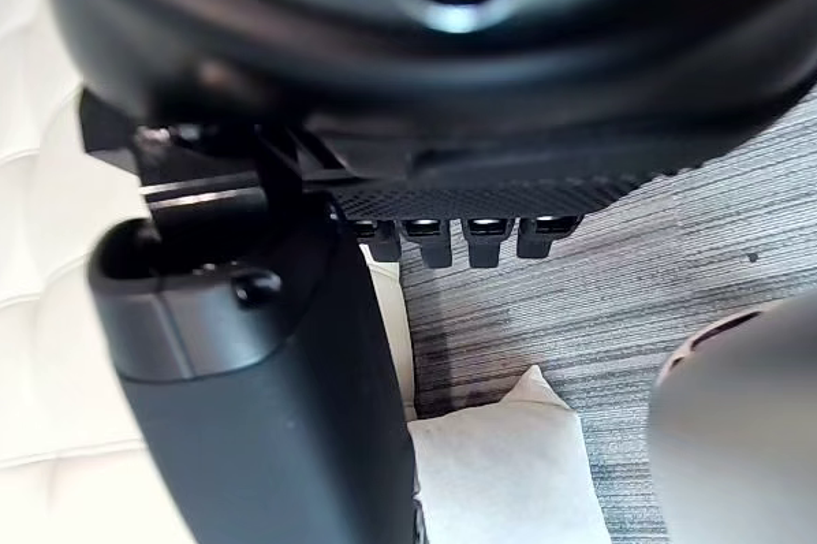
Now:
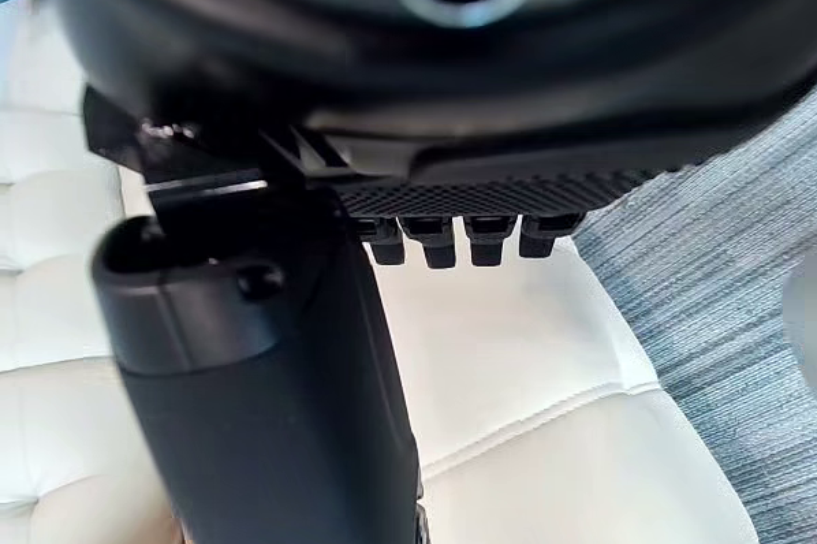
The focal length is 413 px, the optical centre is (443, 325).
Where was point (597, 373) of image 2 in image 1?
hidden
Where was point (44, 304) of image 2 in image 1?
out of view
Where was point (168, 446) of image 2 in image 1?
on the gripper
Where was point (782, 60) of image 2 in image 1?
on the gripper
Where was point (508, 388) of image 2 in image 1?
hidden
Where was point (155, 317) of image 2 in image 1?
on the gripper
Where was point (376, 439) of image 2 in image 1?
on the gripper
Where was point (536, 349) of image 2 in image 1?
hidden
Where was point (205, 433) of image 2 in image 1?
on the gripper
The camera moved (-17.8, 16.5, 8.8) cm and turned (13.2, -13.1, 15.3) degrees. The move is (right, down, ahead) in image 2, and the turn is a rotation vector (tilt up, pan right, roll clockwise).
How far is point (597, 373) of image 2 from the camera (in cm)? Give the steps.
Match in image 1: hidden, so can't triangulate
Depth ≈ 30.5 cm
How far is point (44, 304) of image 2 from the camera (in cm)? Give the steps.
Match in image 1: out of view, so can't triangulate
Depth ≈ 63.9 cm
